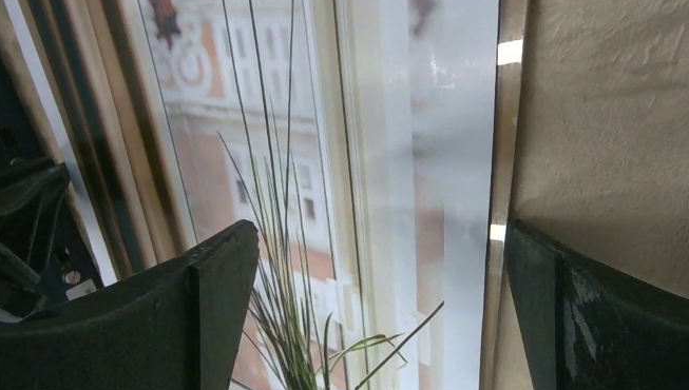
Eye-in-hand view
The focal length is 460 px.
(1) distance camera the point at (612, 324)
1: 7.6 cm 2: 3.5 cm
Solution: 1
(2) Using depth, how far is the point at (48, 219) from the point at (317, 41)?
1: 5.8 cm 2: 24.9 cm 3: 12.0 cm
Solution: 2
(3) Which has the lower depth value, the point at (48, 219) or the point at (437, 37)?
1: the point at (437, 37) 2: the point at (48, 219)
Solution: 1
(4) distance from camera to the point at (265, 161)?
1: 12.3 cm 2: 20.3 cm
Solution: 2
